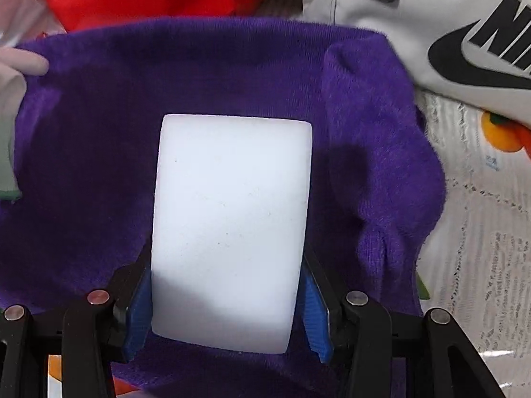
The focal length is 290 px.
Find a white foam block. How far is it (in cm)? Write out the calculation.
Position in the image: (233, 179)
Endpoints: (153, 226), (304, 238)
Size in pixels = √((304 - 153)² + (238 - 226)²) = 151 px
Real size ≈ 4.9 cm
Distance from the camera = focal length · real size / size in pixels = 290 · 4.9 / 151 = 9.4 cm
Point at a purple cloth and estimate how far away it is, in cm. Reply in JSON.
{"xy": [88, 125], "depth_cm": 20.0}
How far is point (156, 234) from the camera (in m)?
0.094
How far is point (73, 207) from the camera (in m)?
0.171
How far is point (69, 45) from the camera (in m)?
0.217
